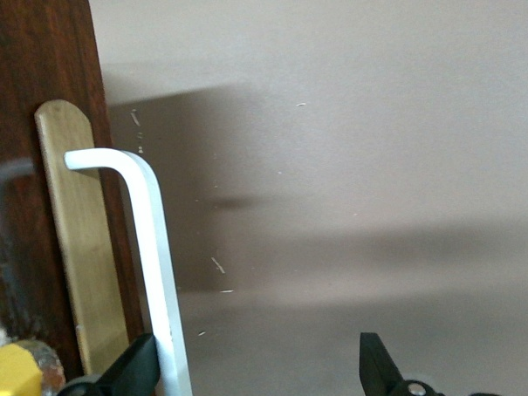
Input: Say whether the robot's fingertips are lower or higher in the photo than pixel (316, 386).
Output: Higher
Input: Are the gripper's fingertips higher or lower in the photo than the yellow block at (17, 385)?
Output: Higher
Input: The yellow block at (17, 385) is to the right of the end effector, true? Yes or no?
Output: No
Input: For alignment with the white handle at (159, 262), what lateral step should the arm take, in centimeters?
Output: 4.1 centimeters to the left
